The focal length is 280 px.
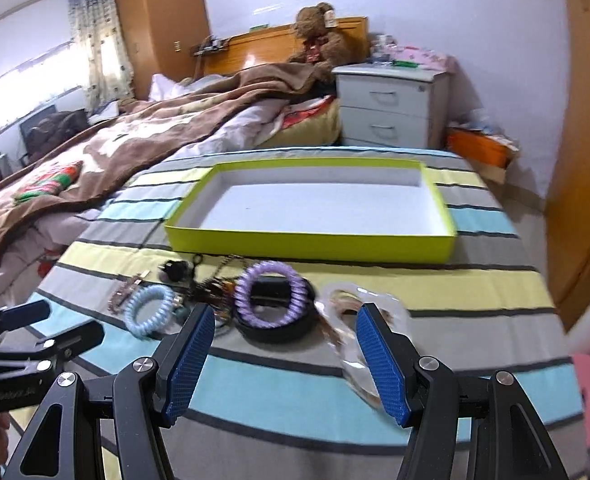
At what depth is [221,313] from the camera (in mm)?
212

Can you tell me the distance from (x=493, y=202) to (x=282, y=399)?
33.5cm

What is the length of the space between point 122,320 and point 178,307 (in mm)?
64

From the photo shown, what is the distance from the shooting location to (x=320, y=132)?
1.061 meters

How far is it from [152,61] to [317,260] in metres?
2.346

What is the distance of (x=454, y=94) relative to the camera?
1.064 m

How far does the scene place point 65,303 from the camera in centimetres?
23.1

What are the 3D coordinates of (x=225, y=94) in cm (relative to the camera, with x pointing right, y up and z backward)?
(-30.3, 64.9, -109.6)

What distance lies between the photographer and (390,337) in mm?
89

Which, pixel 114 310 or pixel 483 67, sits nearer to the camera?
pixel 114 310

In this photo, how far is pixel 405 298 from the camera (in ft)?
0.682

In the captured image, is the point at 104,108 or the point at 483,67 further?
the point at 104,108

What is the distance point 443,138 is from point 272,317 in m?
1.228

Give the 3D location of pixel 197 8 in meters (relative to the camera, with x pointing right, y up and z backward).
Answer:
(-0.790, 1.943, -1.631)

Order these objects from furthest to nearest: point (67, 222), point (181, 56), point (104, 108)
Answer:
point (104, 108) → point (181, 56) → point (67, 222)

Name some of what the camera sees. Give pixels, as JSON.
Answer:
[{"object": "black band", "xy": [275, 335]}, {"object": "clear packet", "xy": [353, 342]}]

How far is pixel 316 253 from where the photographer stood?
0.245m

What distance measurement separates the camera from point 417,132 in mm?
914
